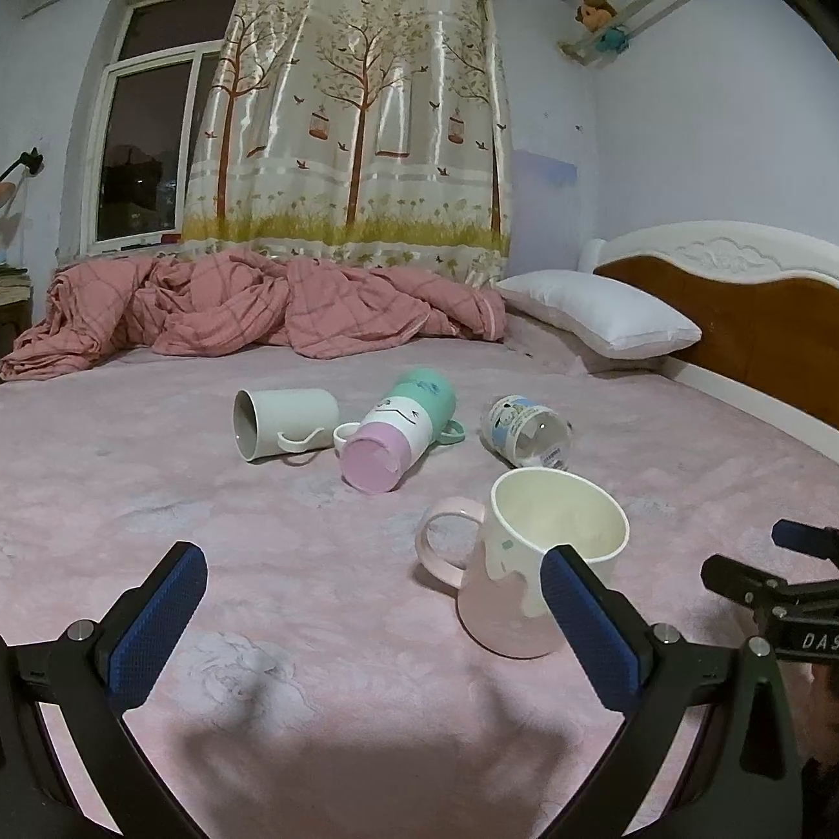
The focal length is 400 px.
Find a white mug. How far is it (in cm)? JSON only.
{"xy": [286, 423], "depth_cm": 43.2}
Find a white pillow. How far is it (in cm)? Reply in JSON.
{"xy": [599, 310], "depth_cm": 87.4}
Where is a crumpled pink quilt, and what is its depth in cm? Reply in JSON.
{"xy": [257, 310], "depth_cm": 102.3}
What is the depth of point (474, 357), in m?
1.023
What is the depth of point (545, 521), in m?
0.234
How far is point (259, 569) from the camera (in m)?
0.269
